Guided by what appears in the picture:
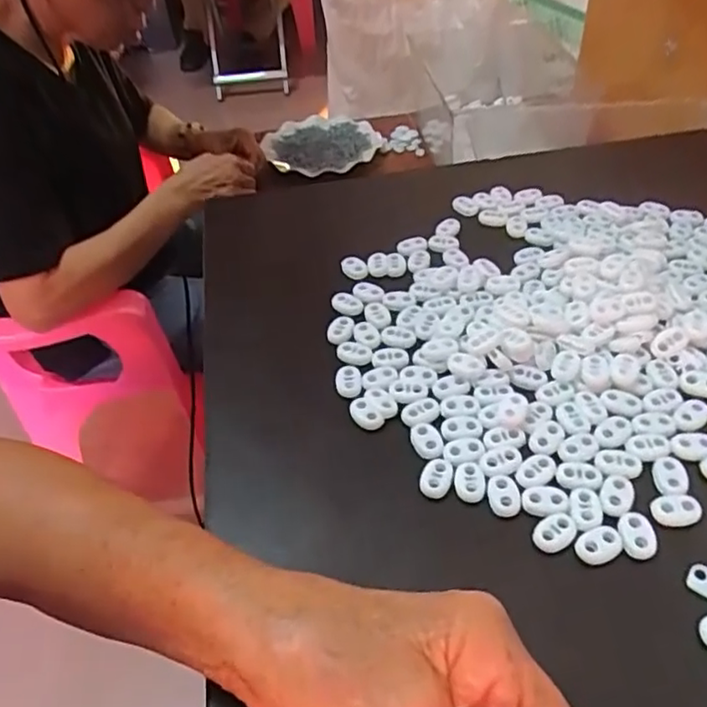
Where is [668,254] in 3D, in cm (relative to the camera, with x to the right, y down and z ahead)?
(21.7, -6.9, 44.3)

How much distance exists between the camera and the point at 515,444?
34.1 centimetres

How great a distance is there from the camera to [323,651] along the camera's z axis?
0.188m

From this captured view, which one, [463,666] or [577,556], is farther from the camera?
[577,556]

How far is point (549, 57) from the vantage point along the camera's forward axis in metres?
1.326

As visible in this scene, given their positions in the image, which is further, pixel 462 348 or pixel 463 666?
pixel 462 348

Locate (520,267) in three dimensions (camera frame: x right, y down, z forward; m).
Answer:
(0.116, -0.060, 0.446)

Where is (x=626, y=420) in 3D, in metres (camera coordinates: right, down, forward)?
(0.147, 0.036, 0.347)

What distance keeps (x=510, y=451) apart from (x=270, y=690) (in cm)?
18.8

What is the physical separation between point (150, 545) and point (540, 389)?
22.9 cm

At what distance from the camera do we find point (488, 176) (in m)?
0.576

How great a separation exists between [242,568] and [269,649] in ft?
0.113

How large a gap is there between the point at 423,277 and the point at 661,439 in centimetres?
18.4

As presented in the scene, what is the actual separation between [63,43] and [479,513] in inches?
33.76

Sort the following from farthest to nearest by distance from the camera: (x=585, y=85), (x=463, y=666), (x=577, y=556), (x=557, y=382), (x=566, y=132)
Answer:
(x=585, y=85)
(x=566, y=132)
(x=557, y=382)
(x=577, y=556)
(x=463, y=666)

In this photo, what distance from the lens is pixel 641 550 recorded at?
0.295 m

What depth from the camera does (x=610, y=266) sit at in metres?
0.418

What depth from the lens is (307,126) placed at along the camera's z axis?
1.089 meters

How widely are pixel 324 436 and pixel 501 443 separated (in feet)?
0.321

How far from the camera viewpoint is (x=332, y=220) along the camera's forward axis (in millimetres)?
697

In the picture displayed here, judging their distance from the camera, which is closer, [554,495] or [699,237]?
[554,495]

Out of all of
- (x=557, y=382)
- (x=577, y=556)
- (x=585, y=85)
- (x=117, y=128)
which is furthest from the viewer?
(x=585, y=85)

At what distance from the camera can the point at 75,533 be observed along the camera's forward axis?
26.7 cm
